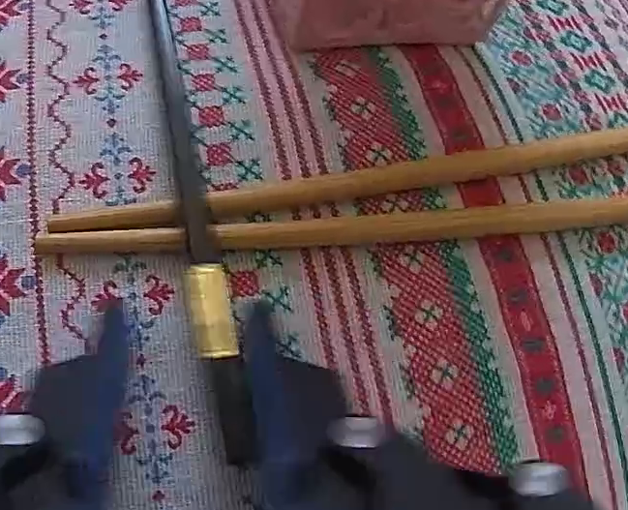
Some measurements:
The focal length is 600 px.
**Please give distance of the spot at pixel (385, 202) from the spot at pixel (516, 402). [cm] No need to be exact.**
Approx. 6 cm.

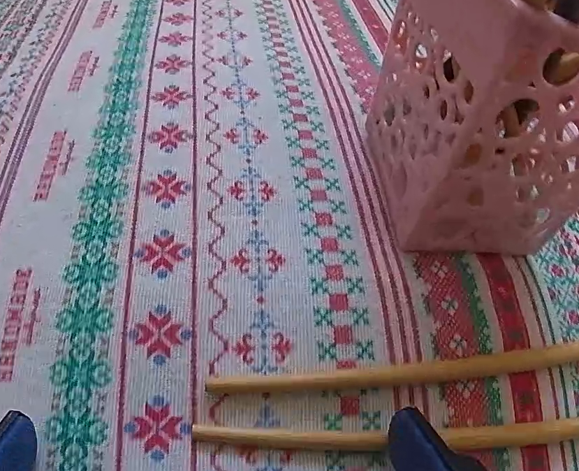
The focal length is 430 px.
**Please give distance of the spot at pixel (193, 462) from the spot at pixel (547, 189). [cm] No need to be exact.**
Approx. 14 cm.

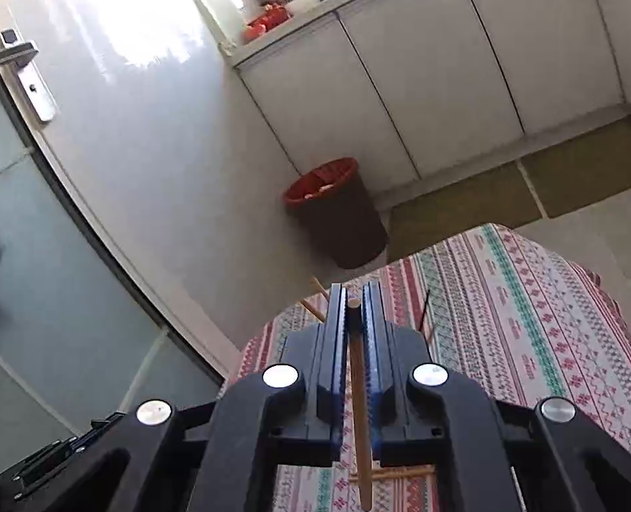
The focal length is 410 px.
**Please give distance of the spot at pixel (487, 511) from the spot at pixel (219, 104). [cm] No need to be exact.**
Approx. 124 cm.

